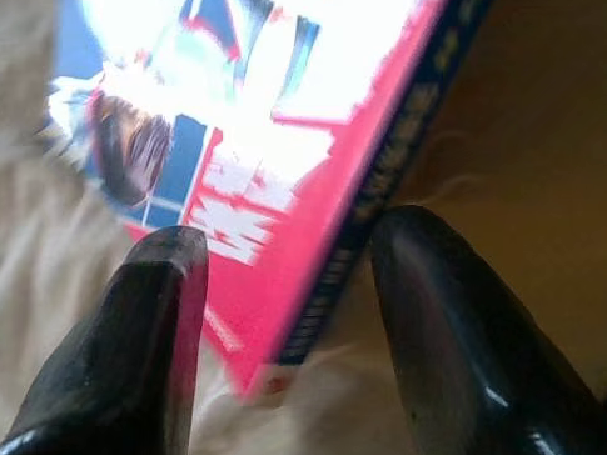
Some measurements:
1. More than 12cm between the camera and the point at (38, 39)? Yes or no?
Yes.
2. More than 6cm between the camera and the point at (264, 291)? Yes or no?
Yes.
3. More than 14cm between the camera and the point at (412, 129)? Yes or no?
No.
4. More than 4cm between the camera and the point at (556, 366)? Yes or no?
Yes.
5. More than 26cm between the camera and the point at (155, 143)? Yes or no?
No.
6. More than 6cm between the camera and the point at (302, 91)? Yes or no?
Yes.
7. At what distance from the camera does the point at (6, 281) appear?
Somewhere near 24.0cm.
8. What's the straight distance from the point at (6, 281) over to the point at (155, 143)?
Approximately 14.8cm.
